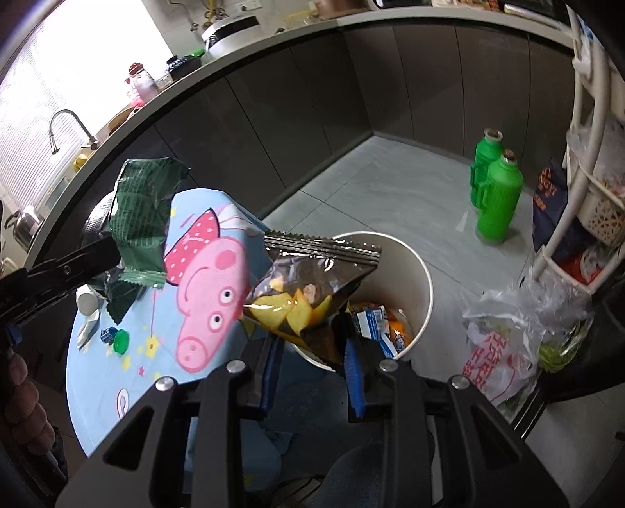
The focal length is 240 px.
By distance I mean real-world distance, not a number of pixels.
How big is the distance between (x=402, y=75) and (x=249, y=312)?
1252 millimetres

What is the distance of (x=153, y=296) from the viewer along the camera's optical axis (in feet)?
0.907

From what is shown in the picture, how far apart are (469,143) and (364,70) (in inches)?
26.19

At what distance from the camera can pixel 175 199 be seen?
0.426 meters

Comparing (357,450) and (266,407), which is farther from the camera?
(357,450)

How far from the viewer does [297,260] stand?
106 millimetres

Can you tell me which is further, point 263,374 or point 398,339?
point 398,339

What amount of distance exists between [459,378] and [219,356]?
193mm

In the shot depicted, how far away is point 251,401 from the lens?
65mm

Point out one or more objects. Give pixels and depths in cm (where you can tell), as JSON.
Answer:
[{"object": "white cup", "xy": [87, 303]}, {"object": "tan trash bin", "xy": [425, 281], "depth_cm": 27.5}]

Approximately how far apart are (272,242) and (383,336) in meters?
0.325

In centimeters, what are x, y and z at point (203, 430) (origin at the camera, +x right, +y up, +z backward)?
(-2.9, -4.5, -4.7)

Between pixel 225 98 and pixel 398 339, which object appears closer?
pixel 398 339

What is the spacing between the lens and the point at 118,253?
0.373 feet

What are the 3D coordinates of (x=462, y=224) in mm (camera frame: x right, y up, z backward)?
(589, 144, -815)

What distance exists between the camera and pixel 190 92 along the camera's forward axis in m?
0.655

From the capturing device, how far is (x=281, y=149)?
1052 millimetres

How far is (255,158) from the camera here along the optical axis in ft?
3.272
